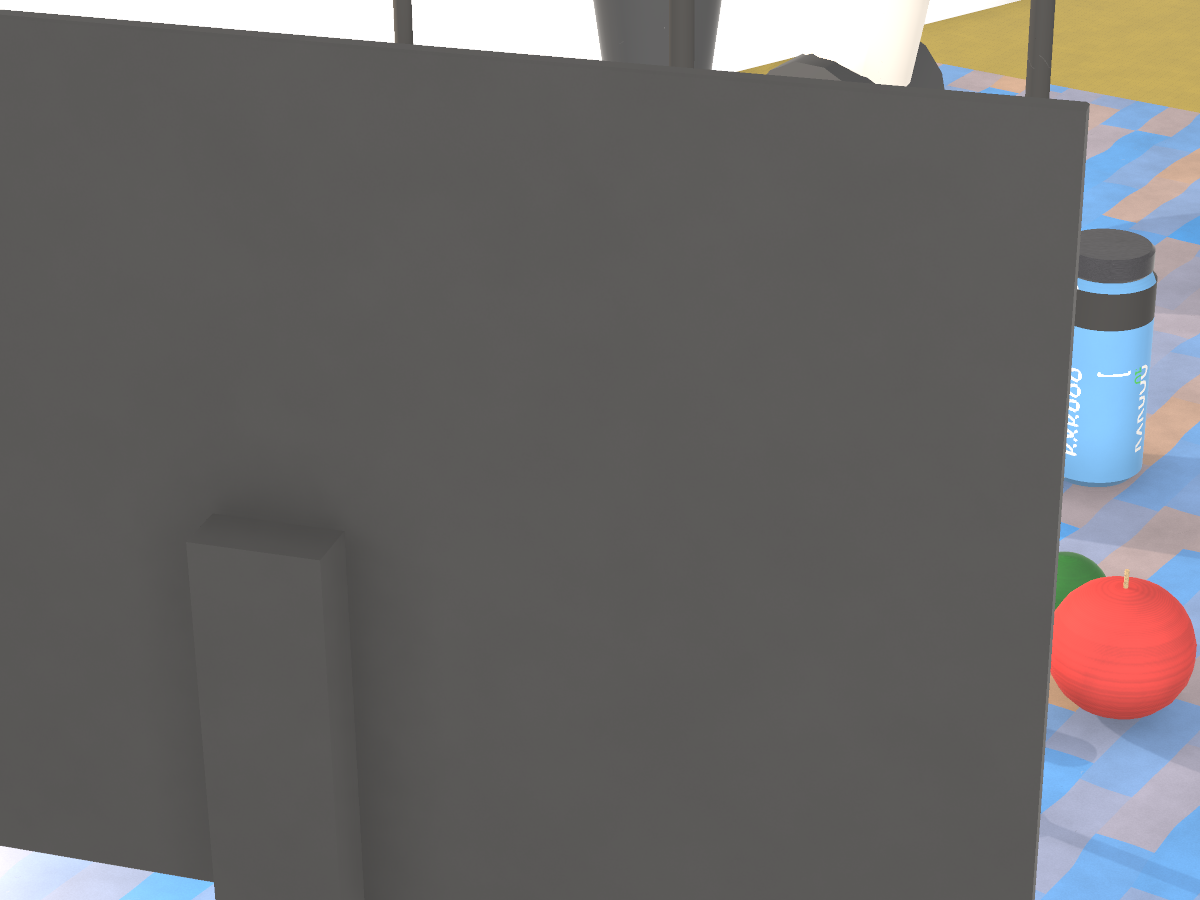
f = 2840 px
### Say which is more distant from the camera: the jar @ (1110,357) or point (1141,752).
the jar @ (1110,357)

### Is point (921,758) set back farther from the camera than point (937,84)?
no

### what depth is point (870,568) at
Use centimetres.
roughly 103.3 cm

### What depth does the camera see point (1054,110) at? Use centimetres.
roughly 94.0 cm

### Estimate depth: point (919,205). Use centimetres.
roughly 96.8 cm

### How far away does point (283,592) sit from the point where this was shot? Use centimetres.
roughly 108.1 cm

